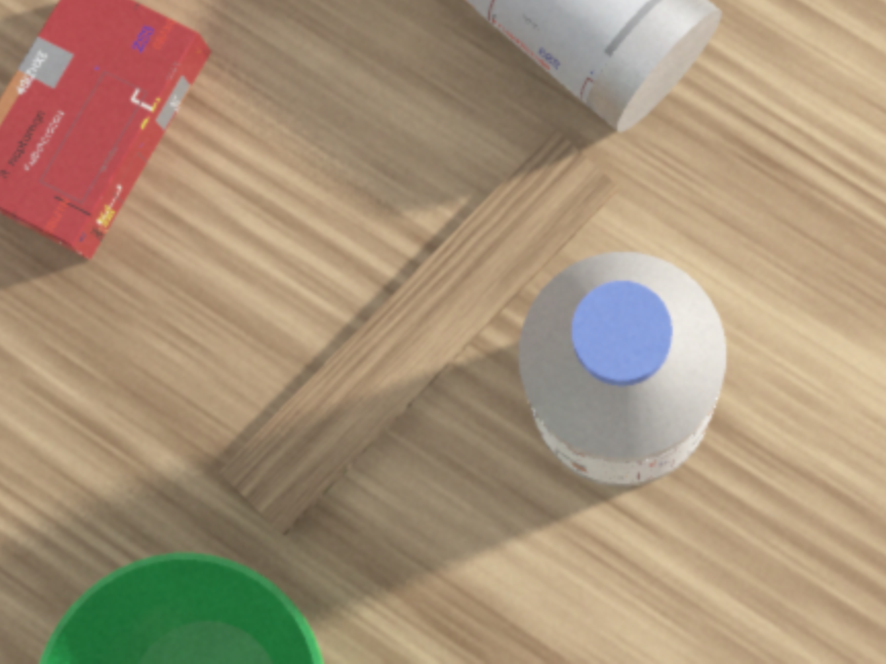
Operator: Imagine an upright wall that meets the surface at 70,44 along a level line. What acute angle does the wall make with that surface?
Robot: Approximately 90 deg.
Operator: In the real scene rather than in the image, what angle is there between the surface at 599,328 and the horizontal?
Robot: Approximately 0 deg.
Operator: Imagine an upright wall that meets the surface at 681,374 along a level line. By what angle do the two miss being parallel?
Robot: Approximately 33 deg.
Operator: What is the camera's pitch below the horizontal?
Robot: Approximately 80 deg.
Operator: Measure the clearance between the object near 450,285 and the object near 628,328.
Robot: Approximately 2.2 centimetres.
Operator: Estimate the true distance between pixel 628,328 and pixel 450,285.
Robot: Approximately 16.7 centimetres.
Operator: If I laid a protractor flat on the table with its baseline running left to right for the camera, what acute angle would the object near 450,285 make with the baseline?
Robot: Approximately 46 deg.
